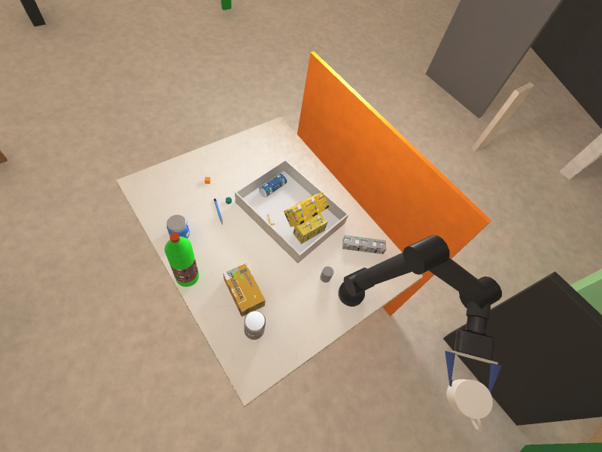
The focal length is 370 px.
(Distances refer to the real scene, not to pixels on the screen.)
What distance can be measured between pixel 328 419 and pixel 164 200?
4.503 ft

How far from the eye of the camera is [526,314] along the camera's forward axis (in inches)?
63.52

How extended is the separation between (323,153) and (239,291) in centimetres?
100.6

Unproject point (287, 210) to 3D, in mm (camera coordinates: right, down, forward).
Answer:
(-53, -62, 1465)

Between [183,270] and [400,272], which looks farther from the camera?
[183,270]

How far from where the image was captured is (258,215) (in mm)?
1529

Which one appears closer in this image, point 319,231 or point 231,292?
point 231,292

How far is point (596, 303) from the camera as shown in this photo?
2128 mm

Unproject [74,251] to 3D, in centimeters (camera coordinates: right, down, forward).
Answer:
(-136.4, 15.2, 220.4)

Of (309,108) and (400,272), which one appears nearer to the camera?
(400,272)

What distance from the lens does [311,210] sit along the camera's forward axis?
1.50m

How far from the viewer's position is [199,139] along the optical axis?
279.5 centimetres

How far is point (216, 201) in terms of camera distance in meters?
1.61

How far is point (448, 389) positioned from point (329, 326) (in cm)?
47.9

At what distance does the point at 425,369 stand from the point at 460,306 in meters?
0.49

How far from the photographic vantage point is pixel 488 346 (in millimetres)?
1014

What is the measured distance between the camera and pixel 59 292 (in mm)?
2065

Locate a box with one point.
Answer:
(306, 209)
